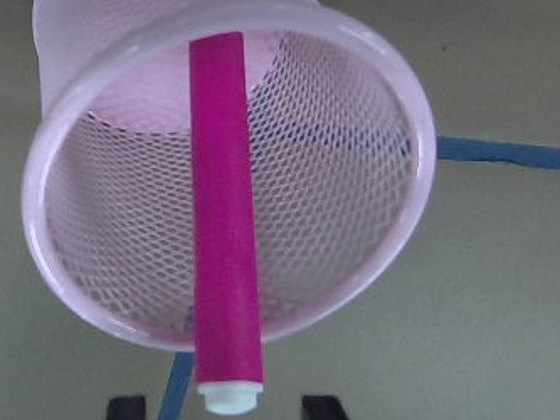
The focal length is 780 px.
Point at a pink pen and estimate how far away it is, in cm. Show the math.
Location: (224, 234)
Edges: (194, 225), (253, 222)
Size in the image = sqrt((253 - 194)**2 + (225 - 222)**2) = 59 px
Physical size ~ 1.4 cm
Depth = focal length * physical size / size in the image = 780 * 1.4 / 59 = 18.5 cm
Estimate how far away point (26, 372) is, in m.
0.33
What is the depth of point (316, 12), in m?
0.15
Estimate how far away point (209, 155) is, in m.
0.18
